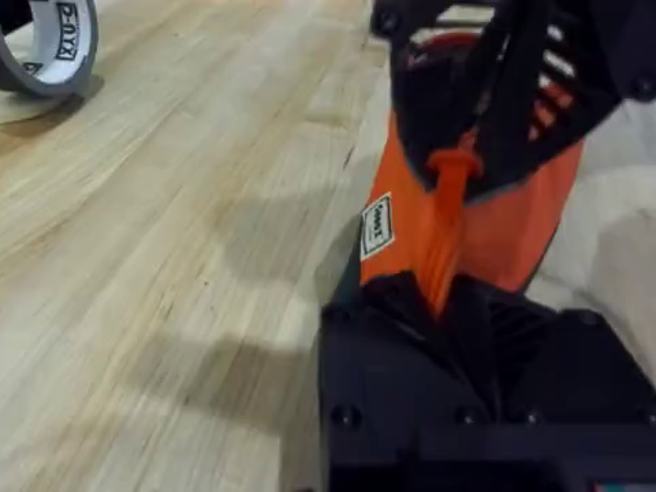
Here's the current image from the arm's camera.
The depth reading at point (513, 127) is 0.162 meters.
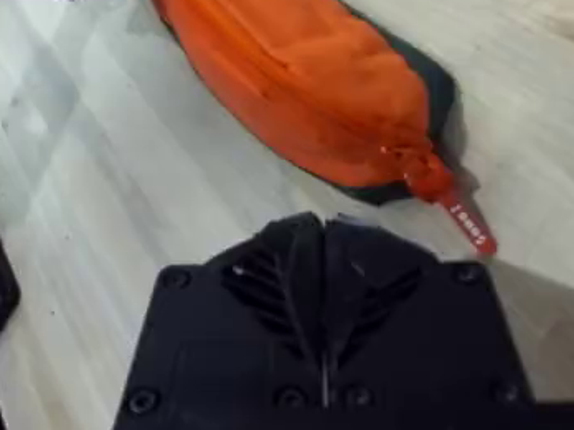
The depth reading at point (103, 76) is 0.485 meters.
